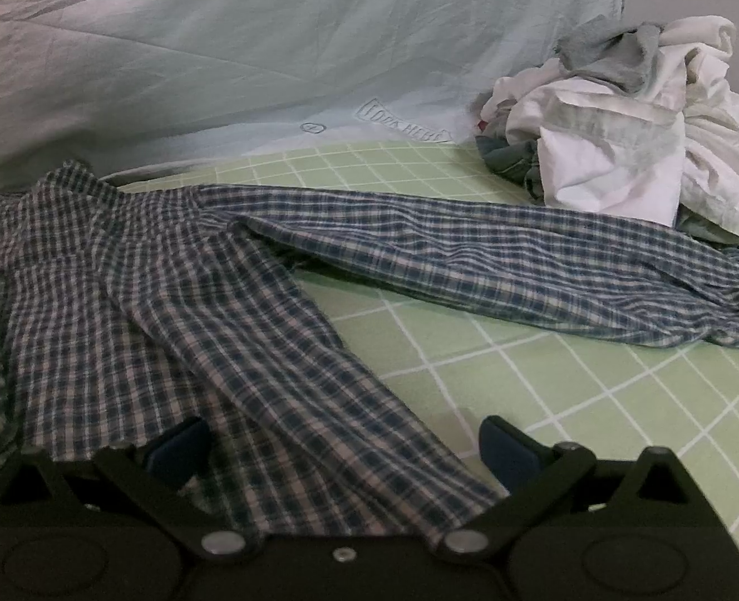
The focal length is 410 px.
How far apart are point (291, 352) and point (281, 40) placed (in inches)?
14.80

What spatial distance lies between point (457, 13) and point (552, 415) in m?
0.499

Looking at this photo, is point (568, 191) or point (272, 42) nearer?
point (568, 191)

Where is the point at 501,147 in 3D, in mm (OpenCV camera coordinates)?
(141, -162, 401)

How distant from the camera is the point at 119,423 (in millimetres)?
140

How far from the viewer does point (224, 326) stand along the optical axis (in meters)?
0.163

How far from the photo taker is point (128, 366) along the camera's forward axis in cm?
16.4

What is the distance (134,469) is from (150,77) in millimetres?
425

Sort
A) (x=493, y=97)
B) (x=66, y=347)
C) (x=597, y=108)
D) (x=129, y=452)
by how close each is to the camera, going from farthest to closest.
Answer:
1. (x=493, y=97)
2. (x=597, y=108)
3. (x=66, y=347)
4. (x=129, y=452)

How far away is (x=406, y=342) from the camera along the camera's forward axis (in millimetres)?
193

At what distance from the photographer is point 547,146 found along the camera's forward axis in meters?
0.290

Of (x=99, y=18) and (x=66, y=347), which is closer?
(x=66, y=347)

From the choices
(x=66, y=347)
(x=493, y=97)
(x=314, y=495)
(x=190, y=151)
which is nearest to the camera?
(x=314, y=495)

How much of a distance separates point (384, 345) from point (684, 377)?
168mm

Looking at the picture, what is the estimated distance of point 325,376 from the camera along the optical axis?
0.158 metres

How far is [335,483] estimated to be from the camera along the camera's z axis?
128 millimetres

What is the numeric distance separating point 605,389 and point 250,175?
35.0 centimetres

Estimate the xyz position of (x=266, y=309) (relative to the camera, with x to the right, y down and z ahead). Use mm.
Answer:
(-48, 4, 187)

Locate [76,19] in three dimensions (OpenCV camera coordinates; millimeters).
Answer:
(-286, -289, 260)

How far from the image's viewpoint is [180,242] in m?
0.240

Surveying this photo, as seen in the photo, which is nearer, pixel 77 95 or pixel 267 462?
pixel 267 462

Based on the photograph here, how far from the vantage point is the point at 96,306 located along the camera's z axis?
0.194 metres

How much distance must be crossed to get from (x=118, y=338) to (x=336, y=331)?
109 millimetres
